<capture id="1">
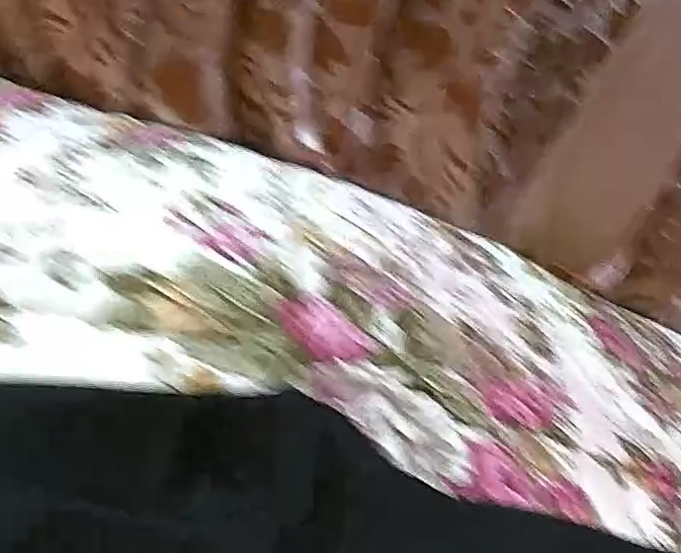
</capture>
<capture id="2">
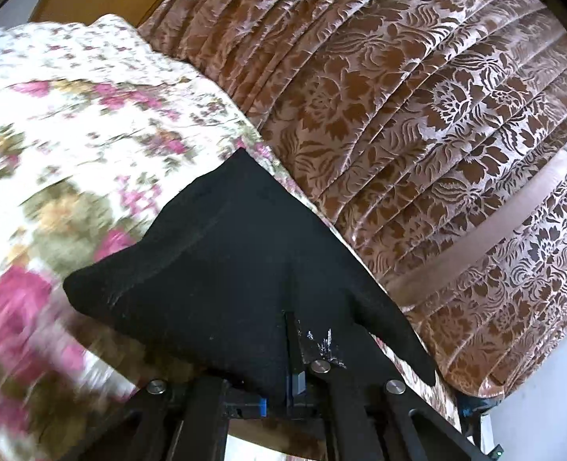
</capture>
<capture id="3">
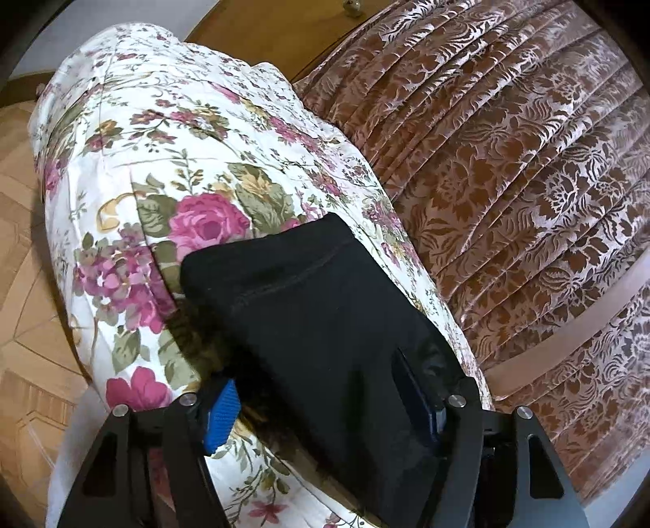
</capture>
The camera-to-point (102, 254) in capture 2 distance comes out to 132 mm.
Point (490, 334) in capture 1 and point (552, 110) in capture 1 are 232 mm apart.
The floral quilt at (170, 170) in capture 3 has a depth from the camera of 122 mm.
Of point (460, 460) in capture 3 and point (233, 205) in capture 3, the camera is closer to point (460, 460) in capture 3.
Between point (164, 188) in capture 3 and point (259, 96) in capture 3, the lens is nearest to point (164, 188) in capture 3.
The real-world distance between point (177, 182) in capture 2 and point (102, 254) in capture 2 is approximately 141 mm.
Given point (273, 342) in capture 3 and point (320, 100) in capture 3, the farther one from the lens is point (320, 100) in capture 3.
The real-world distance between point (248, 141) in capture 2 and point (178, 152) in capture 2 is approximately 225 mm.
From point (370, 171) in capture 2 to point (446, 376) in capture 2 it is 861 mm.
